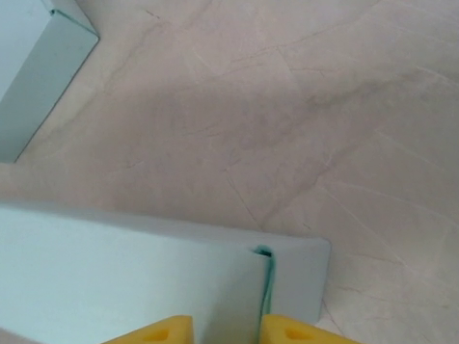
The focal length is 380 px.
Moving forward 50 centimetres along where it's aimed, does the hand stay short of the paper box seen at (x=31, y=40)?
No.
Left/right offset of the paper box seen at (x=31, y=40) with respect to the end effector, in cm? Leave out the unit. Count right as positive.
-14.8
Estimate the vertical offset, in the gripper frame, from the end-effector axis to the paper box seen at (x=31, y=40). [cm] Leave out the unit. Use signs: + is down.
-4.9
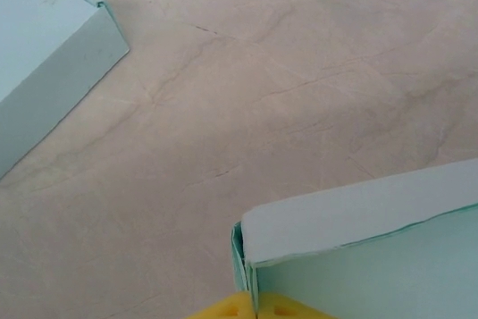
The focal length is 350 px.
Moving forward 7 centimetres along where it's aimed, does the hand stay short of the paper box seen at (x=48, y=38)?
Yes.
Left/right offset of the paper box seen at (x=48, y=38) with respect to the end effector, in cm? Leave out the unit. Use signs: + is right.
-12.4
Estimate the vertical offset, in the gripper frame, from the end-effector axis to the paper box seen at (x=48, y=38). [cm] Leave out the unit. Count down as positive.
-5.8
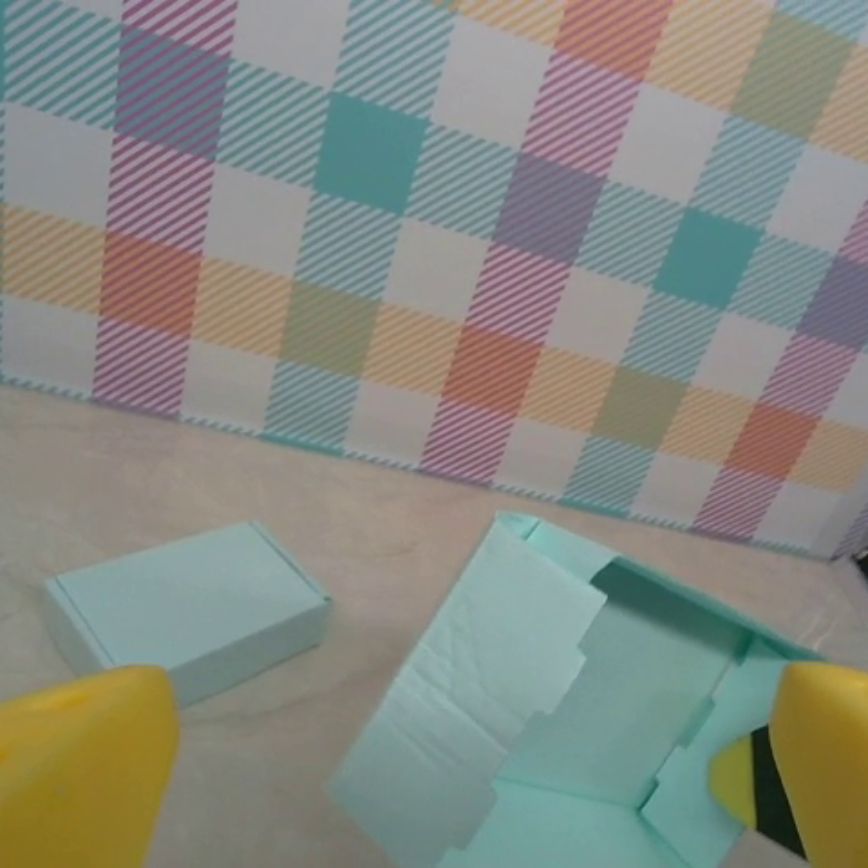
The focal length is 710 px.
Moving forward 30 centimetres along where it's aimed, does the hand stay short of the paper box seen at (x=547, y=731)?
No.
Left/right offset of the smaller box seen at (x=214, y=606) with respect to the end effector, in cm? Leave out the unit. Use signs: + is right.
-16.7
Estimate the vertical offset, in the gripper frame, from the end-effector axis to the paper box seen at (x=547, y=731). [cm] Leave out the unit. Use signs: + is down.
+16.0
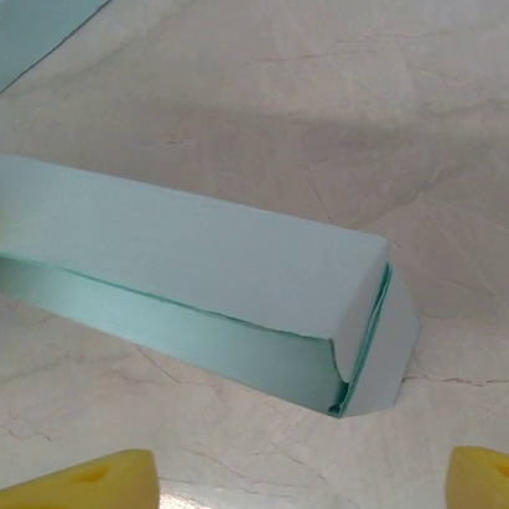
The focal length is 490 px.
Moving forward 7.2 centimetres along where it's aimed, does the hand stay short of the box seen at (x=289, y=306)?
No.
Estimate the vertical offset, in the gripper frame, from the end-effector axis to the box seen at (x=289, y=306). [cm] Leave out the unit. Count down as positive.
-1.8
